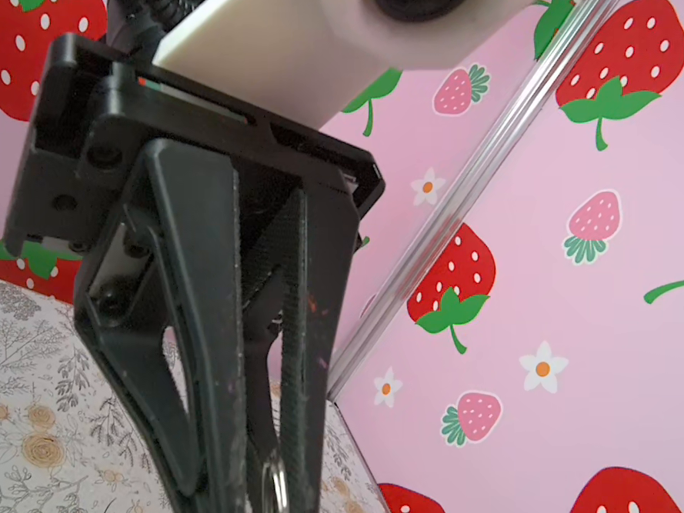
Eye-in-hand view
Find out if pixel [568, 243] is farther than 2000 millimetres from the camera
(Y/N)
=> N
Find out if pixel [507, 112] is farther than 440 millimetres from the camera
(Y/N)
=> Y
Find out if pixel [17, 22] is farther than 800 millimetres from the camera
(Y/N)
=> N
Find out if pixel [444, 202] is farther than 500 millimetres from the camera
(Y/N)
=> Y
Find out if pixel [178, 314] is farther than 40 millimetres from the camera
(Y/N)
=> Y
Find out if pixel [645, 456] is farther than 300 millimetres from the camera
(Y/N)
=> Y
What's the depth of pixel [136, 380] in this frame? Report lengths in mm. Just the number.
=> 125
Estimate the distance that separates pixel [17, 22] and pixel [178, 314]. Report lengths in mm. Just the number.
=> 636
